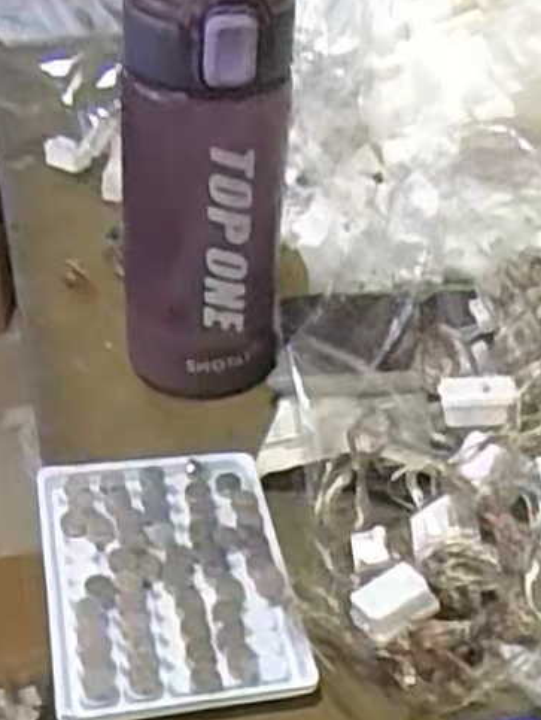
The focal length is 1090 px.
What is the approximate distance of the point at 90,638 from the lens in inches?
15.60

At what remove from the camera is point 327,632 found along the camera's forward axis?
40.9 centimetres

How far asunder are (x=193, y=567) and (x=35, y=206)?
0.994 feet

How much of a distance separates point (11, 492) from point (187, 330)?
3.073 feet

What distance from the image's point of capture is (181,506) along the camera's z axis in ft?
1.486

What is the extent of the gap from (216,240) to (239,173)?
0.033 m

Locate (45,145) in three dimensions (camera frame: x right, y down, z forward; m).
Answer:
(-0.143, -0.134, 0.709)

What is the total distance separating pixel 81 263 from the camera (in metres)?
0.598

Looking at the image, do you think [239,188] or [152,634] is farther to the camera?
[239,188]

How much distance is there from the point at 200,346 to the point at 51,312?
0.361 feet

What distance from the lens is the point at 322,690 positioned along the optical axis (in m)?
0.392

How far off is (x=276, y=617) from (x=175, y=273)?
17.6 centimetres

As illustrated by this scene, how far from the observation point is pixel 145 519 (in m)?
0.445

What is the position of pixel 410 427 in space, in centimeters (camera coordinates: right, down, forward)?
(6.3, 3.1, 49.2)

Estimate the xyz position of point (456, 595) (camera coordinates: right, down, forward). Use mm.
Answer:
(65, 82, 375)

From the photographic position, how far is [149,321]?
20.48 inches

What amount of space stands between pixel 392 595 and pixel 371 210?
0.306 metres

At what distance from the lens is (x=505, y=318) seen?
0.505 meters

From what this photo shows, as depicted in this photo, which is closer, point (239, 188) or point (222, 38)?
point (222, 38)

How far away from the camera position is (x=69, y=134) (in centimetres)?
70.5
